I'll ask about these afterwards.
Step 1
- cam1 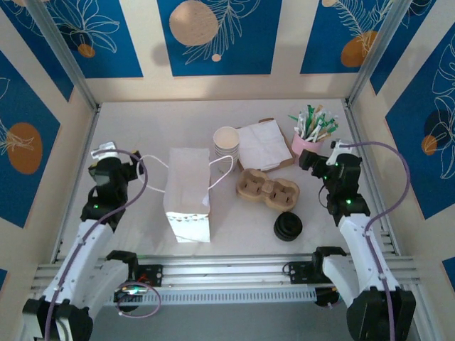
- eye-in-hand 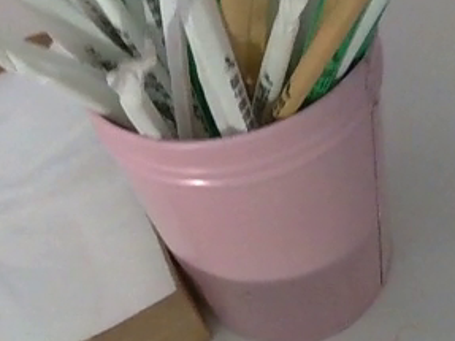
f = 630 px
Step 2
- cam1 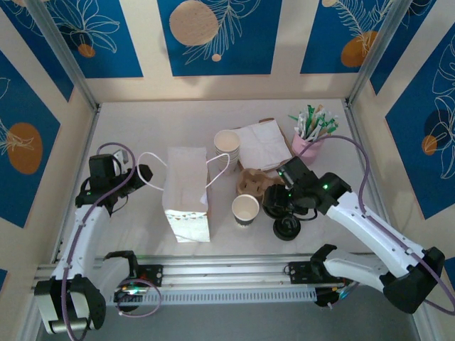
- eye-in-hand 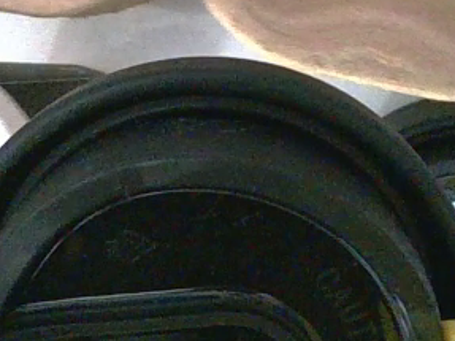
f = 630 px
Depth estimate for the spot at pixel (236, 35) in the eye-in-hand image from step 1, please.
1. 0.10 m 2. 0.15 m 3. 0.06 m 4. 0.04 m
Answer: 2
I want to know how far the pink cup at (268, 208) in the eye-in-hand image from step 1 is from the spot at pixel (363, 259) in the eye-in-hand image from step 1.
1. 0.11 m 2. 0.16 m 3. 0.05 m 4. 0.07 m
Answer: 4
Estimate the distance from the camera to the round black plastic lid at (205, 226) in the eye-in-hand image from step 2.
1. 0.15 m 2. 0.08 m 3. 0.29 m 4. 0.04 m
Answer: 2
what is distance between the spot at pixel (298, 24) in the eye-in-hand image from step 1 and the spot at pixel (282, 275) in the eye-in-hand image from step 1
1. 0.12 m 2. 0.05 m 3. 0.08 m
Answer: 1
